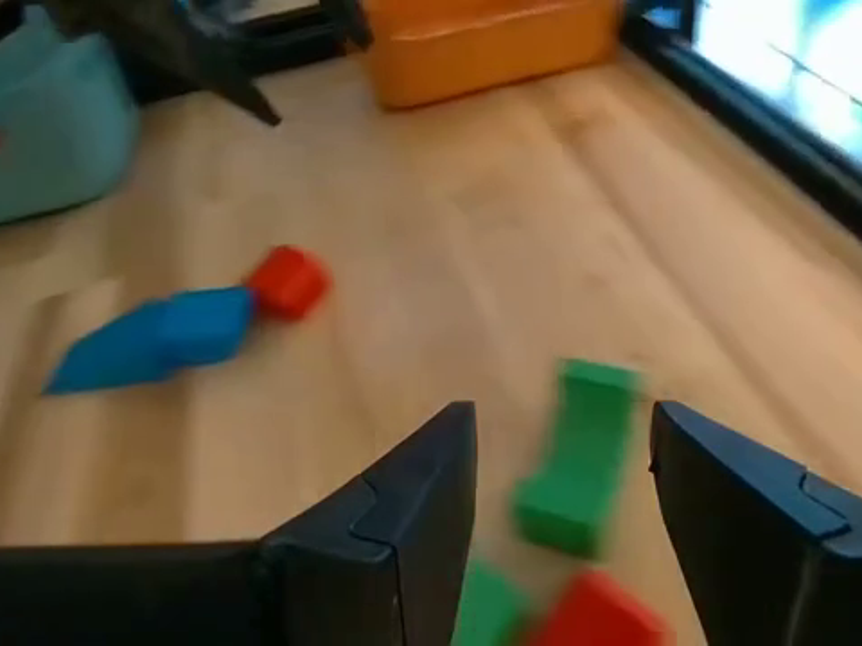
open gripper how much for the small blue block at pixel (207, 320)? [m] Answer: 0.038m
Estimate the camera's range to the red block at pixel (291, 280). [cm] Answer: 27.8cm
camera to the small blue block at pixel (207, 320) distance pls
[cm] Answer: 25.9cm
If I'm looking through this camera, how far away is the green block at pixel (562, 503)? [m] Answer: 0.181m
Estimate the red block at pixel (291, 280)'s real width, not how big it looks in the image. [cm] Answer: 3.2cm
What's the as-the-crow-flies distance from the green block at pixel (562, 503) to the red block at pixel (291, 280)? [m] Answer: 0.173m
